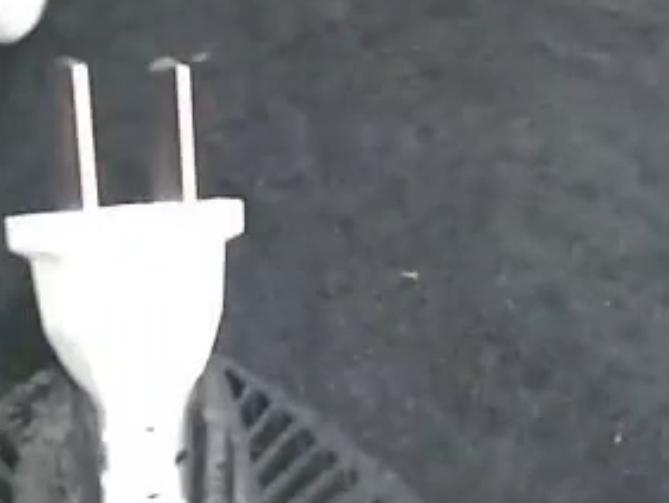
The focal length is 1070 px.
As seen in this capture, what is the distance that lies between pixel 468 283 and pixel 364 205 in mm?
17

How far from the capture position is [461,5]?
139 millimetres

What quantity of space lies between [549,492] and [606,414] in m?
0.01

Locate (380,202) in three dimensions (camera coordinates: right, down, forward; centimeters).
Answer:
(0.6, -0.6, 13.7)

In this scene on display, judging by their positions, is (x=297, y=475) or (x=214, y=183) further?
(x=214, y=183)

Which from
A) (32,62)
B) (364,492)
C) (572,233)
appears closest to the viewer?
(364,492)

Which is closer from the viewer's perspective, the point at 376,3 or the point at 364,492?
the point at 364,492

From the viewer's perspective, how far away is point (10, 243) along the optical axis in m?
0.11

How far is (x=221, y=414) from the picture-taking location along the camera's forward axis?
11.7cm

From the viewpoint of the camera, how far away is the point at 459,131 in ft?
0.46

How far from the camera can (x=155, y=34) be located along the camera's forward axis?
128 mm

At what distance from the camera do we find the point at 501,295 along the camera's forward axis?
14.2 cm

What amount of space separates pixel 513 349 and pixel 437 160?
1.04 inches

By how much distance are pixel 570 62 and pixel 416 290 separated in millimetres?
36

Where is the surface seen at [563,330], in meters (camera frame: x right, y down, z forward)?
(0.030, 0.010, 0.144)

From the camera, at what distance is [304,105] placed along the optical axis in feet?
0.44

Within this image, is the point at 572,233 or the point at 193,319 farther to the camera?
the point at 572,233

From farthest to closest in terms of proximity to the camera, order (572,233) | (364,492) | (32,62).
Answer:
(572,233) > (32,62) > (364,492)

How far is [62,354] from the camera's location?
116 millimetres

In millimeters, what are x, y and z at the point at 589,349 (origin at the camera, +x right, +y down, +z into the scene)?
(33, 13, 146)

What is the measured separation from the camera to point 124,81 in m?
0.13
